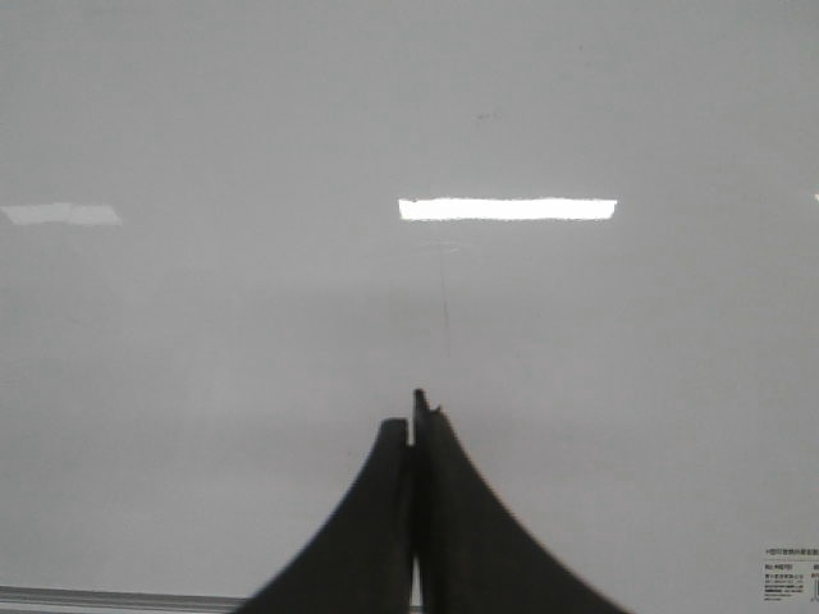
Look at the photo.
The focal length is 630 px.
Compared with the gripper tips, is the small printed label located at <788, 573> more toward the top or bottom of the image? bottom
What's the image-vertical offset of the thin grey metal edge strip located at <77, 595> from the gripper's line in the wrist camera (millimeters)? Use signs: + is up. -201
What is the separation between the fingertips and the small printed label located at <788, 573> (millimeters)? 285
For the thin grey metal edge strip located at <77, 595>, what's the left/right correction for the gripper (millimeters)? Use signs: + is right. -180
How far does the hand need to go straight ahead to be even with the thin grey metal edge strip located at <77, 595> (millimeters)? 163
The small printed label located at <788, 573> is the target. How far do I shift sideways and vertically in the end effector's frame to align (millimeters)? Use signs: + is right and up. [182, -166]
